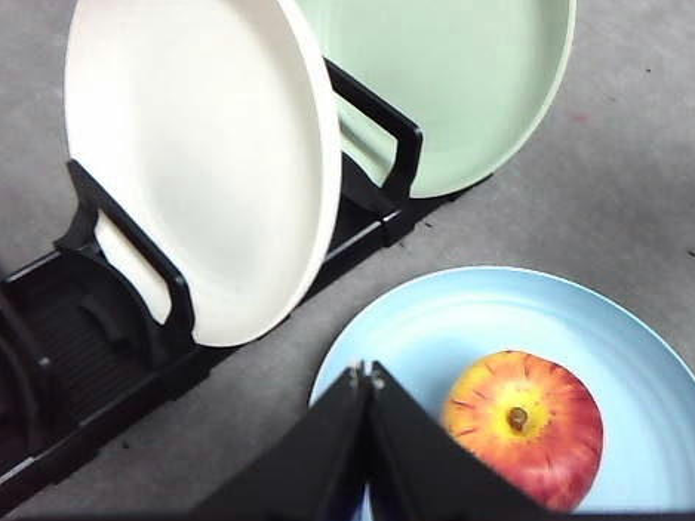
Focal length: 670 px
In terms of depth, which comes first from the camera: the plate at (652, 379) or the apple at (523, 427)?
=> the apple
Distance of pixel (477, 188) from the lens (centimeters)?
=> approximately 45.1cm
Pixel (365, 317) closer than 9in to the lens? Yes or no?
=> no
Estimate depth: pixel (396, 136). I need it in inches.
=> approximately 15.2in
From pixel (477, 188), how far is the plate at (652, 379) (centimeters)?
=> approximately 16.9cm
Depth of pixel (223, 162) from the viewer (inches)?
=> approximately 13.4in
